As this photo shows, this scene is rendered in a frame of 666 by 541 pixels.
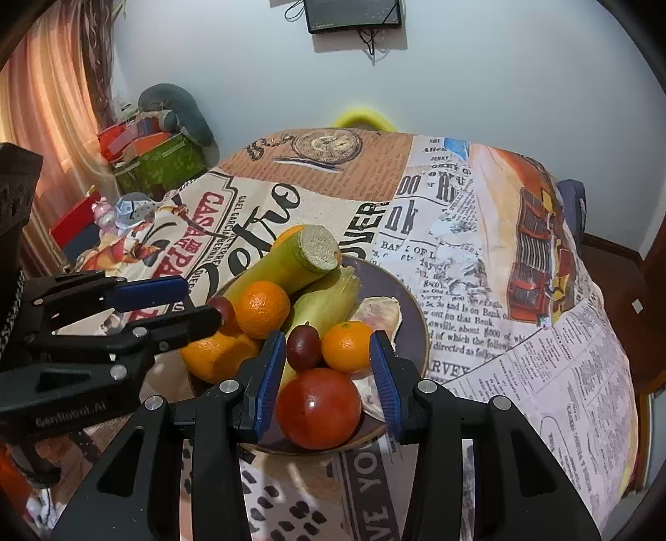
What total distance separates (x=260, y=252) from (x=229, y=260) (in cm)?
3.9

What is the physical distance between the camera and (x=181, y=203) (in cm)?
35.0

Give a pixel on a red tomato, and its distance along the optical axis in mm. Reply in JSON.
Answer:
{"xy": [318, 407], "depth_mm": 119}

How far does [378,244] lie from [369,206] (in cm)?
8.1

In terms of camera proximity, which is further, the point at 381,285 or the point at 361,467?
the point at 381,285

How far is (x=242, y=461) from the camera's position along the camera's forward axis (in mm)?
138

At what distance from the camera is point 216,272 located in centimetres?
27.8

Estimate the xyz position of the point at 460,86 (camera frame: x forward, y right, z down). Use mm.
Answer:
(764, 580, -809)

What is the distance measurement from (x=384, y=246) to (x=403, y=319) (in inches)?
4.13

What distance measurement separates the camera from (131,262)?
0.926 ft

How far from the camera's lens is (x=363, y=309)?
0.647 ft

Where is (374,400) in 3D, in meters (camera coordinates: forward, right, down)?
(0.139, 0.030, 0.075)

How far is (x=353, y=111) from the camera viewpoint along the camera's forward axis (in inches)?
39.59

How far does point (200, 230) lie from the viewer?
0.35 m

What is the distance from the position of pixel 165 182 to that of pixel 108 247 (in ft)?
3.75

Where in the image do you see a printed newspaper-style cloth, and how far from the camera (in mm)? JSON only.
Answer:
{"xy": [478, 270], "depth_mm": 229}

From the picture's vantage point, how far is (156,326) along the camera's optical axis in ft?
0.33

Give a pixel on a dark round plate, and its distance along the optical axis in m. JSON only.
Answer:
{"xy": [411, 316], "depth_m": 0.197}

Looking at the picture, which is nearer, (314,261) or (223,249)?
(314,261)

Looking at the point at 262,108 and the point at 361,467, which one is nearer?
the point at 361,467
